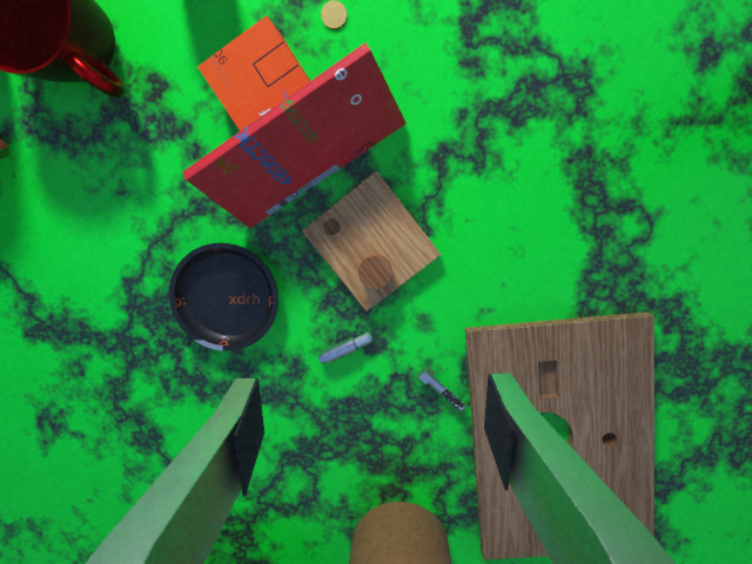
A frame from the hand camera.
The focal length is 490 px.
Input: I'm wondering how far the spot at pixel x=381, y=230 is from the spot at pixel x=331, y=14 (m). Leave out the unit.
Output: 0.16
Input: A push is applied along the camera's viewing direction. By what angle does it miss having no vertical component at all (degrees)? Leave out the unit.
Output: 79
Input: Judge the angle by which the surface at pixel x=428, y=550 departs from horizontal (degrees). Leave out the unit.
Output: 89
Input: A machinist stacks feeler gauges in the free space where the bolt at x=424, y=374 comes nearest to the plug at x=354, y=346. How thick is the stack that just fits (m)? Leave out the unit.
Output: 0.05
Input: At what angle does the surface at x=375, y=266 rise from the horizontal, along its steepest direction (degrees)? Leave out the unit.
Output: 0
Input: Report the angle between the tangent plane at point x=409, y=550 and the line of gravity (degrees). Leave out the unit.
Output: 1
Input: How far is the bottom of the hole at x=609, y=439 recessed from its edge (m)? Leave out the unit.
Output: 0.01
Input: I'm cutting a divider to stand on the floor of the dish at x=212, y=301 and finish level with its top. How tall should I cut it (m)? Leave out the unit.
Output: 0.01
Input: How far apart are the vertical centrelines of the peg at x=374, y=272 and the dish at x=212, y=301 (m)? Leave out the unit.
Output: 0.12
